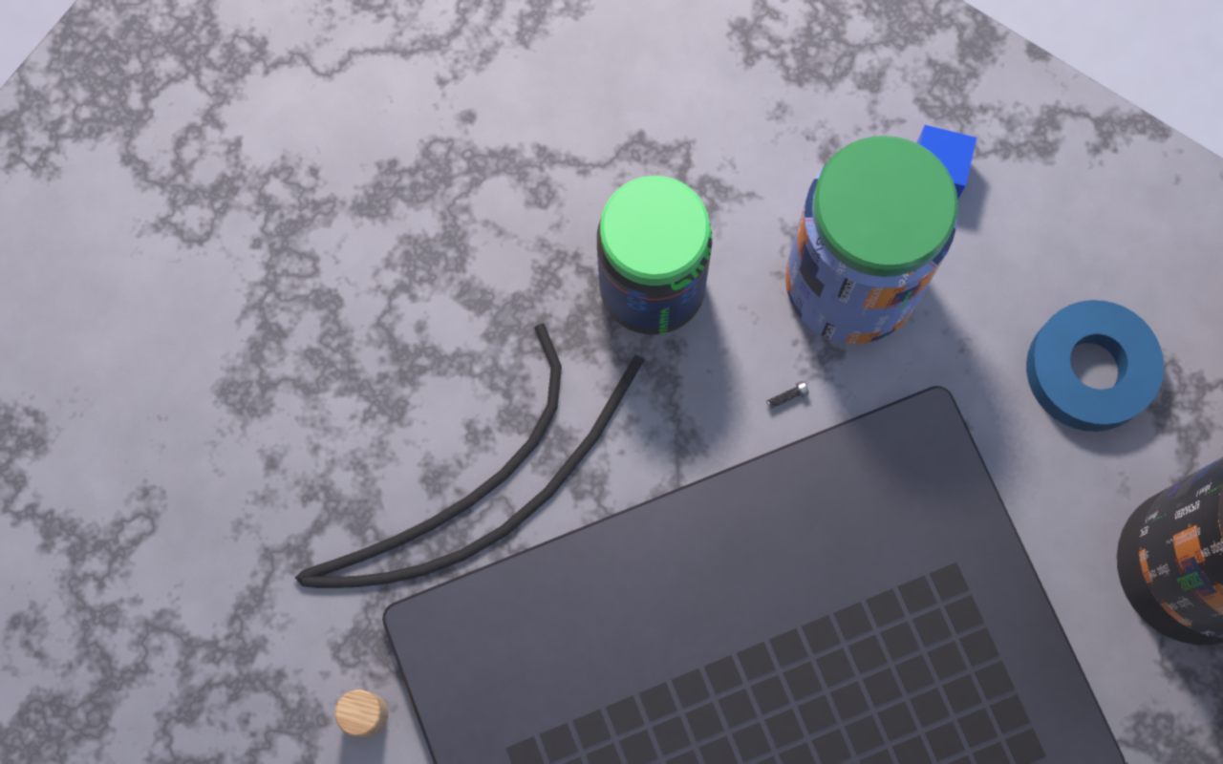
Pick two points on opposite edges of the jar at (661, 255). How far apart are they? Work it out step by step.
Actual span ≈ 5.9 cm
Edge pixels: (597, 255), (710, 255)
Apparent span = 710 - 597 = 113 px
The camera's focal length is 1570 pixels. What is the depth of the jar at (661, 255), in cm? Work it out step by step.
Depth = focal length * actual span / apparent span = 1570 * 5.9 / 113 = 82.0 cm
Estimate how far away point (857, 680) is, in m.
0.839
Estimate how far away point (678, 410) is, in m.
0.889
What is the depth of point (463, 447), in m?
0.886
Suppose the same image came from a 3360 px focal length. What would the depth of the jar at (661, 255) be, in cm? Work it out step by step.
Depth = focal length * actual span / apparent span = 3360 * 5.9 / 113 = 175.4 cm
